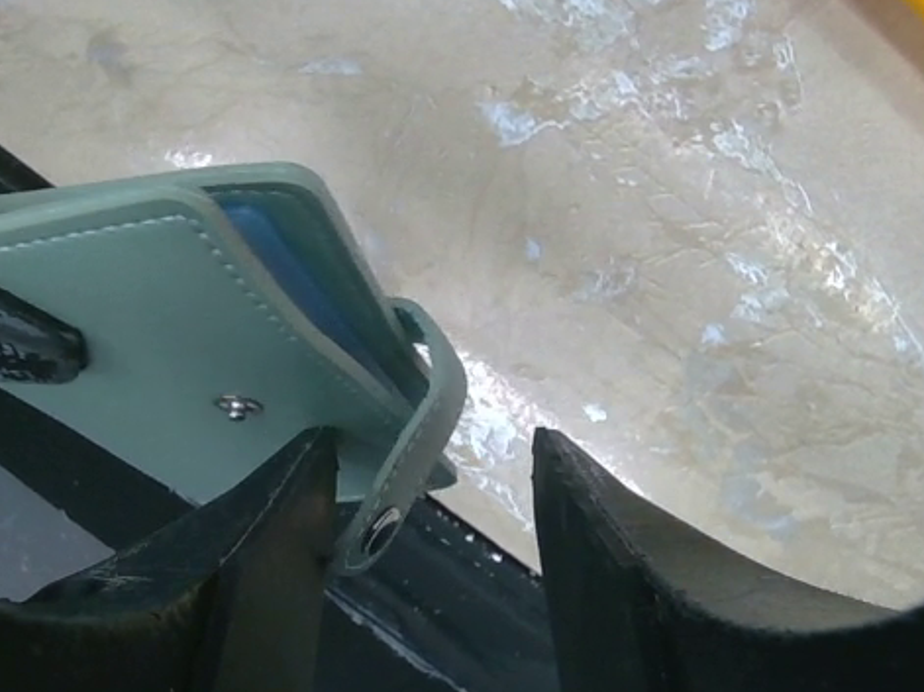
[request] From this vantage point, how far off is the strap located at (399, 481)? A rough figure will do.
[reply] 135 mm
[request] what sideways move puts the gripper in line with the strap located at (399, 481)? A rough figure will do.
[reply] left by 6 mm
